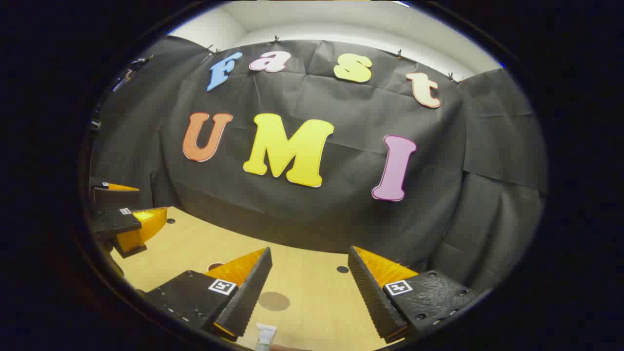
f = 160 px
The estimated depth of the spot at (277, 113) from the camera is 24.8in.
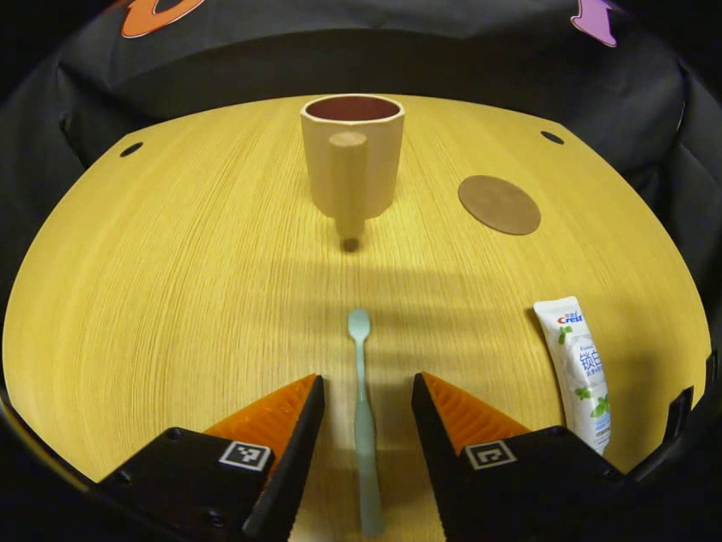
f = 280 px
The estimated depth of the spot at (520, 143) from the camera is 12.6in.
